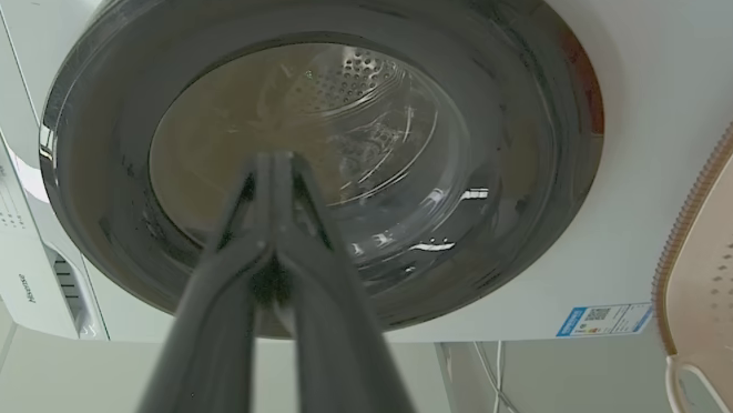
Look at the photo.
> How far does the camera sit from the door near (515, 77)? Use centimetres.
Estimated at 43.2 centimetres.
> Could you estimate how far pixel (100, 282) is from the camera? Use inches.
23.5 inches or so.
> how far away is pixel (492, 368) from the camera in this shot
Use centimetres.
143.1 centimetres or so.
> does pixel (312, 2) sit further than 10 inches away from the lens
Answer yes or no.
yes
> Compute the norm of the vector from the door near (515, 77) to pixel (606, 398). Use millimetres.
That's roughly 717 millimetres.
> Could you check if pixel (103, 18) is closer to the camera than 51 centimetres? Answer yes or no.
yes
